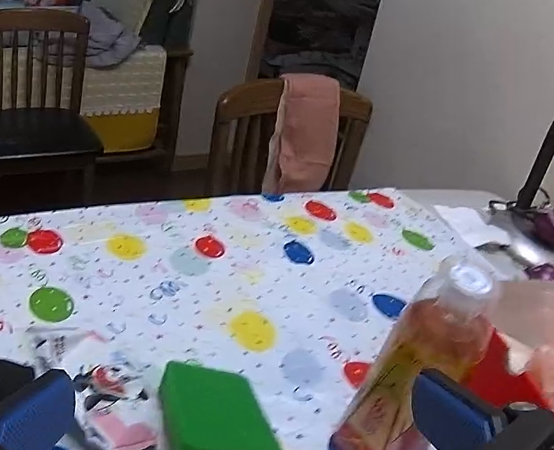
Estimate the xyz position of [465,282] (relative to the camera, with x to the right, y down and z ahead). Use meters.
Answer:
(0.119, 0.035, 0.313)

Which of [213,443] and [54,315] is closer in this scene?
[213,443]

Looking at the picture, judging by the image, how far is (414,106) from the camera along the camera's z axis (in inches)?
47.72

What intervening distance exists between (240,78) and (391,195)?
64.92 inches

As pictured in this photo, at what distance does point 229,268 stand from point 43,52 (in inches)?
57.03

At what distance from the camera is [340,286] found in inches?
23.80

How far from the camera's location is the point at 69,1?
8.771ft

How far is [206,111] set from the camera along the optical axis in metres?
2.324

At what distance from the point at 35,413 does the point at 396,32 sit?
50.48 inches

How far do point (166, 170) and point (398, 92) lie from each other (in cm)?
129.9

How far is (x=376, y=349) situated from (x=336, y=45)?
131.90 inches

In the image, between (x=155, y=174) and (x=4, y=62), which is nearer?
(x=4, y=62)

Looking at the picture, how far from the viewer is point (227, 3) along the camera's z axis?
82.42 inches

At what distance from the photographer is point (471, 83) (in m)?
1.071

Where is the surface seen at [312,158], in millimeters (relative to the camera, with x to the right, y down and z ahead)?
(87, -165, 1291)

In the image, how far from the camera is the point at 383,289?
24.30 inches

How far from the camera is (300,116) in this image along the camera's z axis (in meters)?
1.241

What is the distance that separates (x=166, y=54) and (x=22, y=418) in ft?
6.634

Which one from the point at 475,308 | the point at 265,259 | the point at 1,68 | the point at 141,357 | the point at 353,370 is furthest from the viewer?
the point at 1,68

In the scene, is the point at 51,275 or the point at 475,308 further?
the point at 51,275

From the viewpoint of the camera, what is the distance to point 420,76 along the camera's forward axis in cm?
118.3

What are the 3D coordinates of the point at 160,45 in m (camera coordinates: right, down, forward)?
(-0.477, -0.750, 2.055)

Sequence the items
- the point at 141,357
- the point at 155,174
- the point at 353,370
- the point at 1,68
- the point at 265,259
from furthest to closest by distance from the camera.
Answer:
the point at 155,174
the point at 1,68
the point at 265,259
the point at 353,370
the point at 141,357
